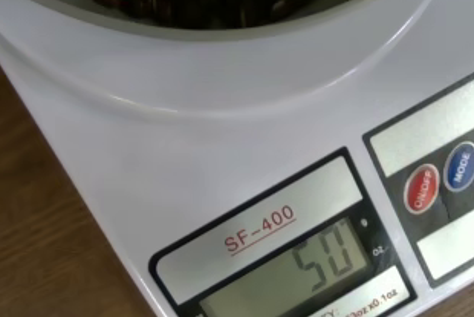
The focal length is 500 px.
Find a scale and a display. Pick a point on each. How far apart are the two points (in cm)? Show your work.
Scale: at (324, 160), depth ~ 14.7 cm
Display: at (324, 261), depth ~ 15.4 cm
Offset in the image plane ~ 3.0 cm
Depth offset = 15.4 - 14.7 = 0.7 cm
Total distance = sqrt(offset in the image plane**2 + depth offset**2) = sqrt(3.0**2 + 0.7**2) = 3.1 cm
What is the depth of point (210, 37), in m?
0.12
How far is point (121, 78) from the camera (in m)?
0.12
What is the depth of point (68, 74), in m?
0.12
